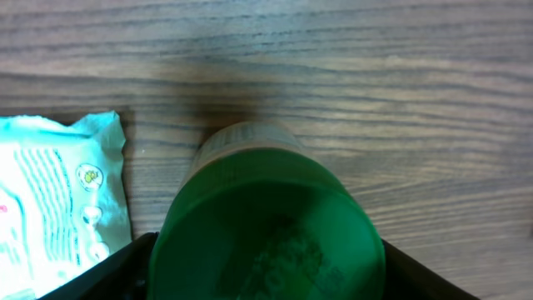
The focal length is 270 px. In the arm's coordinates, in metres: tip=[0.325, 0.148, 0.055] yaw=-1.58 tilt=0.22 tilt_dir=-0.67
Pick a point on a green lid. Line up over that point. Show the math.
Green lid: at (269, 237)
Going straight down, the gripper lands at: (250, 183)
Offset right in the picture ~ -0.001 m
Offset up in the picture ~ 0.022 m (as if seen from straight overhead; perspective puts the point's pixel below the landing spot)
Picture right, in the arm's axes = (cos(yaw), sin(yaw)) = (cos(-1.58), sin(-1.58)) = (-0.009, -1.000)
Picture up, in the arm's axes = (-sin(yaw), cos(yaw)) = (1.000, -0.009)
Move = offset right * picture right + offset up * picture up = -0.001 * (-0.009, -1.000) + 0.022 * (1.000, -0.009) = (0.022, 0.001) m
Target = tip + move = (0.325, 0.148) + (0.022, 0.001) = (0.347, 0.149) m
Distance to move = sqrt(0.022**2 + 0.001**2) = 0.022 m
Already lined up (within 0.02 m)? 0.022 >= 0.02, so no
